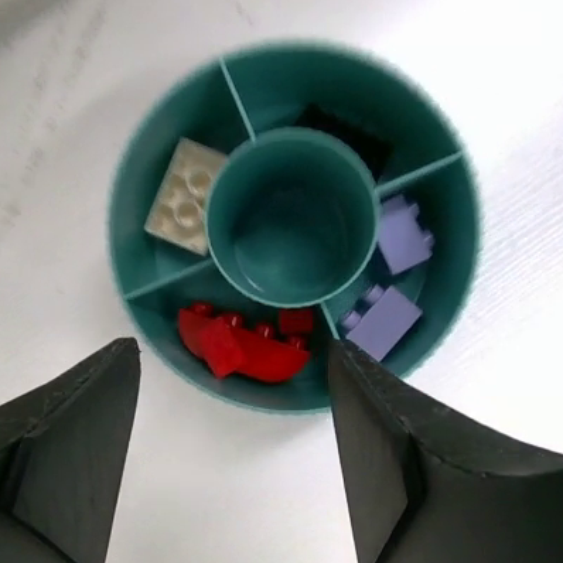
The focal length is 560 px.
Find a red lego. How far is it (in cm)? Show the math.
Location: (270, 361)
Edge pixels: (178, 328), (300, 369)
Size in pixels = √((300 − 178)² + (369 − 328)²) = 129 px
Actual size ≈ 5.9 cm
Distance = focal length × actual size ÷ size in pixels = 560 × 5.9 ÷ 129 = 25.6 cm
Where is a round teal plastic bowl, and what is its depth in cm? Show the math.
Location: (170, 282)
Edge pixels: (122, 295), (463, 154)
Size in pixels = √((463 − 122)² + (295 − 154)²) = 369 px
Actual size ≈ 14.6 cm
Distance = focal length × actual size ÷ size in pixels = 560 × 14.6 ÷ 369 = 22.2 cm
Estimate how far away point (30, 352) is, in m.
0.324
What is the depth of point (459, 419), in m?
0.089
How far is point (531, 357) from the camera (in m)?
0.303
